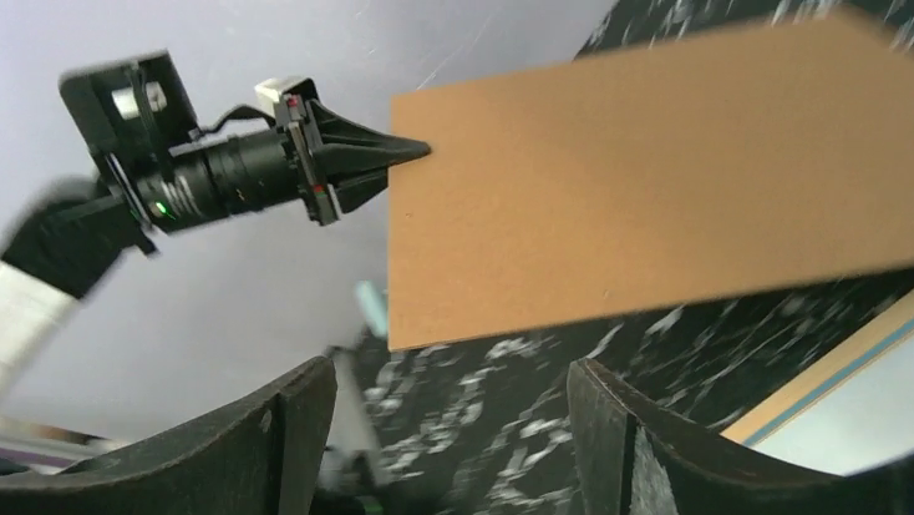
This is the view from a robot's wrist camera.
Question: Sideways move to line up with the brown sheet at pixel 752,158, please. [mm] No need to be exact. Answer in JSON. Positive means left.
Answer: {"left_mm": -183}

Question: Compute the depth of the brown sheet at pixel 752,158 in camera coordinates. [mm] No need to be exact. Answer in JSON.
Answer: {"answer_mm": 336}

